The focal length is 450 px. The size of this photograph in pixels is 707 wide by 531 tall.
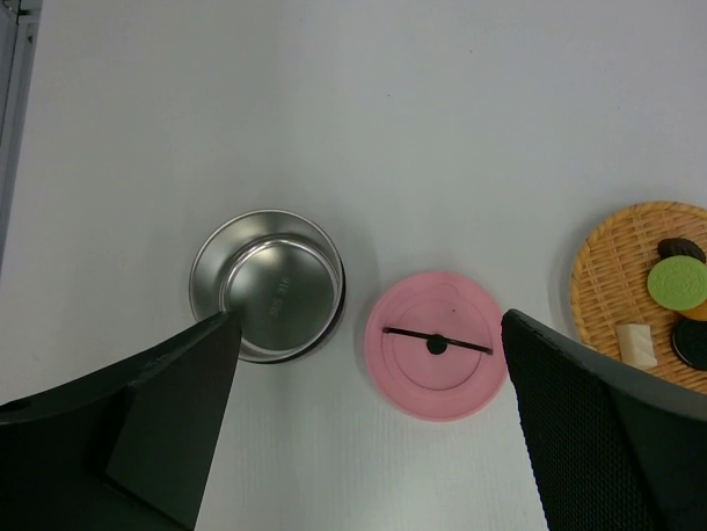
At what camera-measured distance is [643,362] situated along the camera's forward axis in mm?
349

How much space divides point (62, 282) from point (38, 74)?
23.8cm

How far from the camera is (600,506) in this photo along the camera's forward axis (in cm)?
8.5

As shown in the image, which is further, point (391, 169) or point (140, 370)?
point (391, 169)

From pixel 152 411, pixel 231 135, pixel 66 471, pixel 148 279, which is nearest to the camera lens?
pixel 66 471

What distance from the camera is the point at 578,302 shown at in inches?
14.53

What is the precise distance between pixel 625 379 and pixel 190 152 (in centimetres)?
44.5

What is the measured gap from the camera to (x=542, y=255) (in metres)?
0.40

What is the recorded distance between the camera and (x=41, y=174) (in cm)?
45.7

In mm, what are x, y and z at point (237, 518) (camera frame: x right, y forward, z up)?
(-94, 364, -204)

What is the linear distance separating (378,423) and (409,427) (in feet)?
0.09

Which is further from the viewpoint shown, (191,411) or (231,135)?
(231,135)

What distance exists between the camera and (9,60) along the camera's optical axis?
1.700 feet

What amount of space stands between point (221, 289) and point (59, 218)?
19.3cm

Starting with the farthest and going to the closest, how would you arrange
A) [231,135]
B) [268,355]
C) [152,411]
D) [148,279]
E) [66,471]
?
[231,135] > [148,279] > [268,355] > [152,411] > [66,471]

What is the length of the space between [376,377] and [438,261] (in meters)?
0.12

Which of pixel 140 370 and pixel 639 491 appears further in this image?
pixel 140 370

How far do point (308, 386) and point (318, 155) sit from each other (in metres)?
0.22

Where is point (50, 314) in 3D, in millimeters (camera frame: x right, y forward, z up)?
(-279, 419, -45)

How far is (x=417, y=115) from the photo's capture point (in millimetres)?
448

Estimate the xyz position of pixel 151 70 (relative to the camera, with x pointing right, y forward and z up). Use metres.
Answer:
(-0.215, 0.481, 0.207)

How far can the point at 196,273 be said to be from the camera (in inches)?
14.70

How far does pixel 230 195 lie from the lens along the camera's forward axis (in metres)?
0.44
